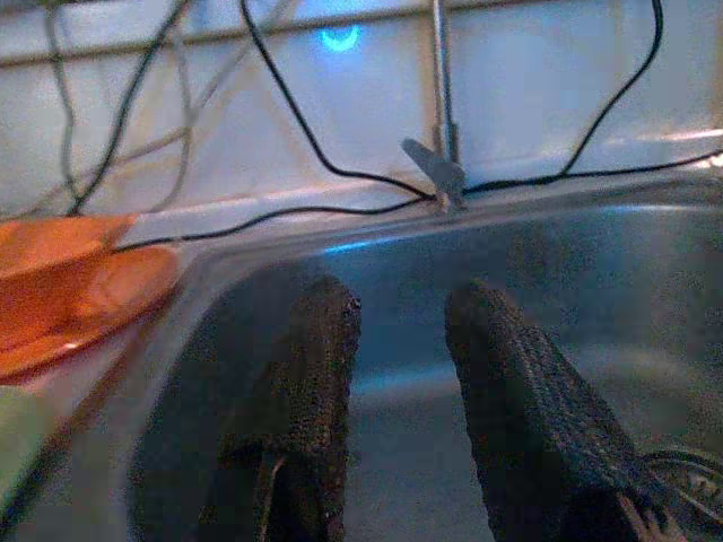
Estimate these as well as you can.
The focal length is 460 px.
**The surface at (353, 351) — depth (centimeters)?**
9

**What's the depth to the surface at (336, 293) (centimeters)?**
10

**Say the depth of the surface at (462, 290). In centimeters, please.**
9

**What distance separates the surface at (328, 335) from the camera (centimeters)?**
8

